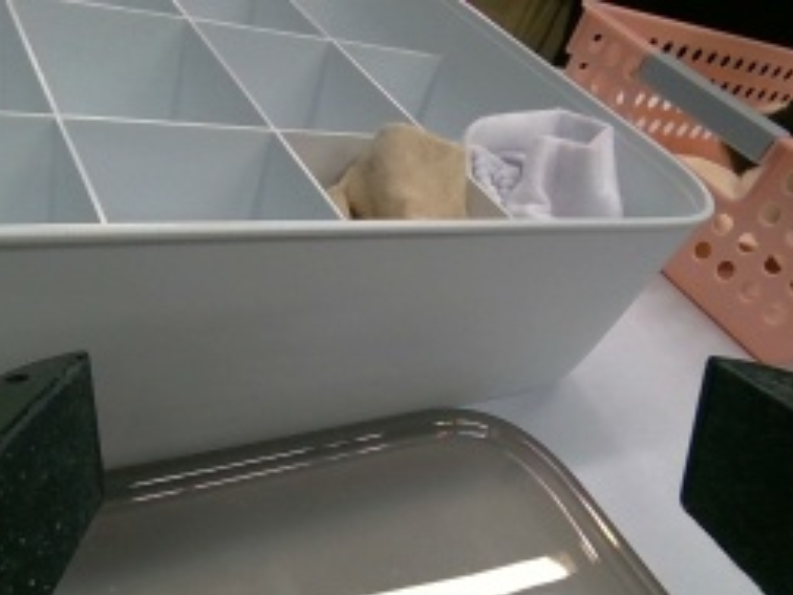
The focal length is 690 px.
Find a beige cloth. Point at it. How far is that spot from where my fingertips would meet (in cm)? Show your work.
Where the fingertips would meet: at (382, 423), depth ≈ 11.4 cm
Beige cloth: at (404, 181), depth ≈ 20.5 cm
Forward = object depth - fingertip depth = 20.5 - 11.4 = 9.1 cm
Right of the fingertips ≈ 1.5 cm
Down from the fingertips ≈ -6.7 cm
Distance = √(forward² + right² + down²) = √(9.1² + 1.5² + (-6.7)²) = 11.4 cm
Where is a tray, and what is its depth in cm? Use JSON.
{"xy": [363, 590], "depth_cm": 16.4}
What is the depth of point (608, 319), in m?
0.221
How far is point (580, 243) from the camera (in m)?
0.173
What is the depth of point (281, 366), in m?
0.160
